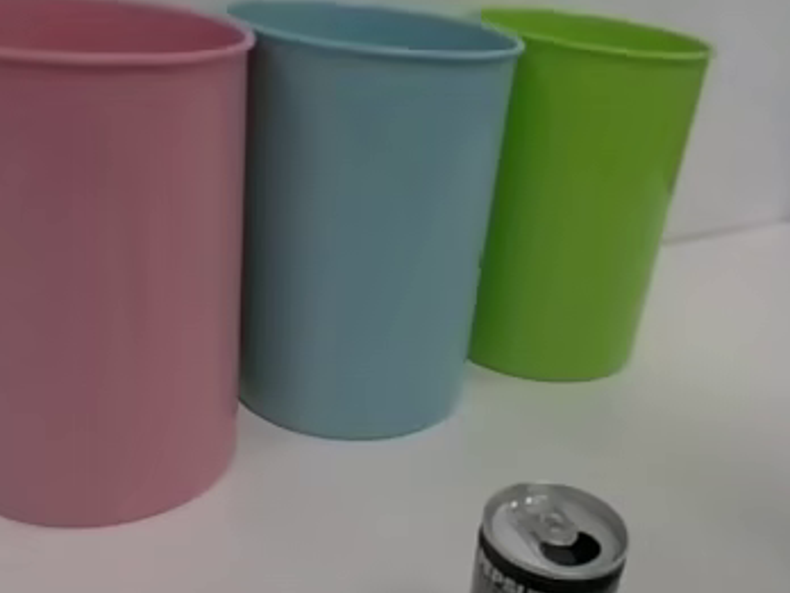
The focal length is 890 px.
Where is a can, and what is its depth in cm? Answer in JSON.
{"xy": [545, 582], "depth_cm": 29.2}
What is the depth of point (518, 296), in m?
0.60
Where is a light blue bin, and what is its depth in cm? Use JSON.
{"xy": [371, 173], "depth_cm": 45.1}
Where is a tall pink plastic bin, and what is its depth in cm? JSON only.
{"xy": [71, 219], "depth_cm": 36.2}
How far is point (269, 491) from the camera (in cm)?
48.7
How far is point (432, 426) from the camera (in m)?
0.56
